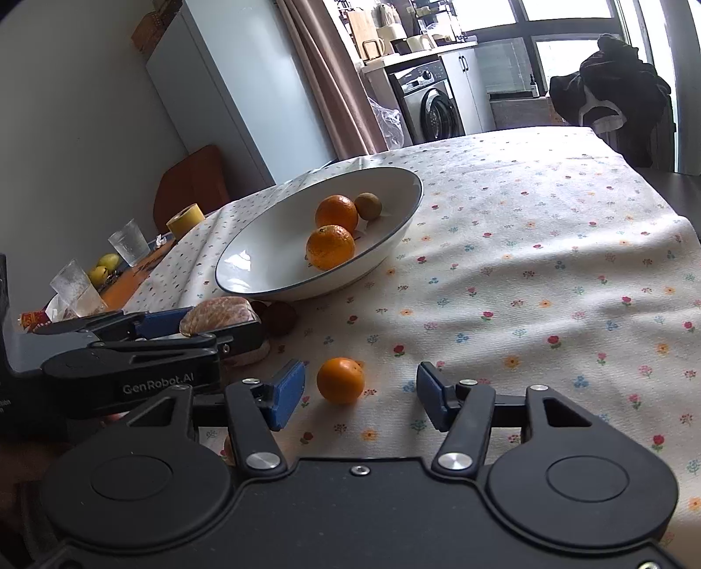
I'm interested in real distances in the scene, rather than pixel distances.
The segment joining the spot at pixel (139, 159) and the spot at pixel (278, 265) has a length of 131.9 cm.
Straight-line distance, the spot at pixel (497, 83) to the spot at pixel (119, 290): 290.8 cm.
The camera is separated from the spot at pixel (497, 83) by 217.8 cm.
The spot at pixel (336, 122) has a depth from the camera of 119.4 cm.
Weighing the spot at pixel (119, 290) against the spot at pixel (278, 265) for camera distance, the nearer is the spot at pixel (278, 265).
